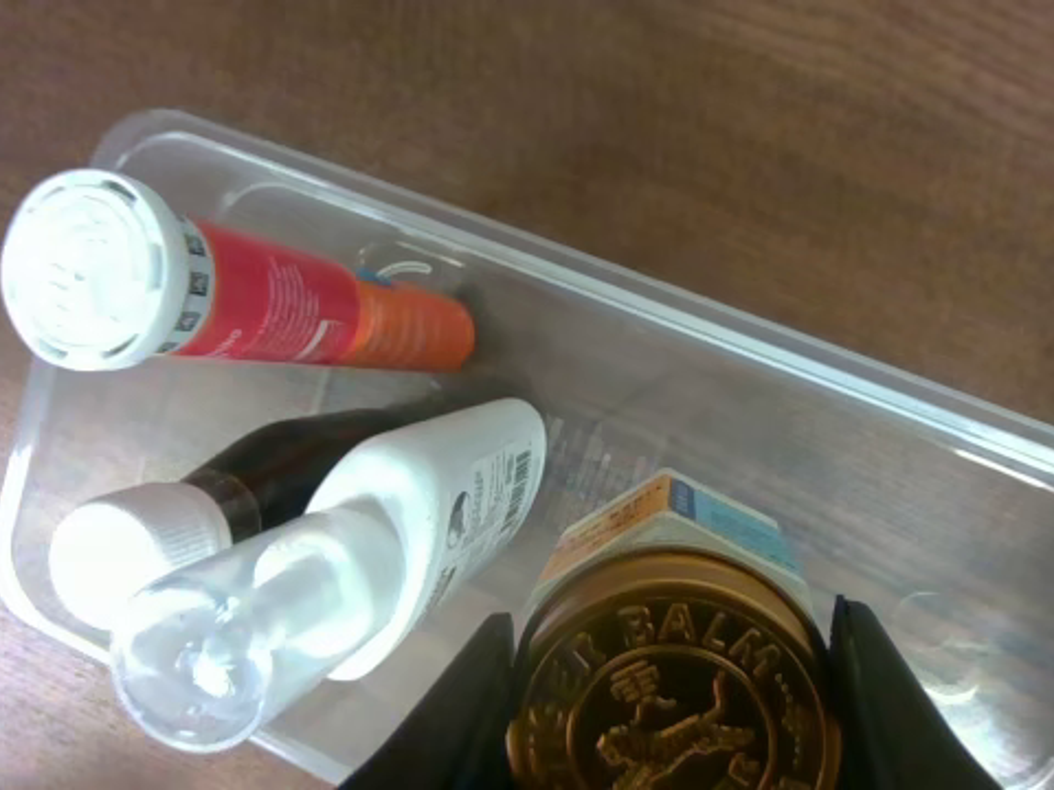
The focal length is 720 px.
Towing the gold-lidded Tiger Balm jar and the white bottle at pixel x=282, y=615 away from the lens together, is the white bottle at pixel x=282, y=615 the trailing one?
no
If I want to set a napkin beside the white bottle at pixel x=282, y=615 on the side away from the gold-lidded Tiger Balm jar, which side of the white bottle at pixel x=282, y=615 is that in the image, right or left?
left
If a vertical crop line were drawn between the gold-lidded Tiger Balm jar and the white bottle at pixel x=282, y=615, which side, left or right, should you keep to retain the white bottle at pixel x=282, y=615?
left
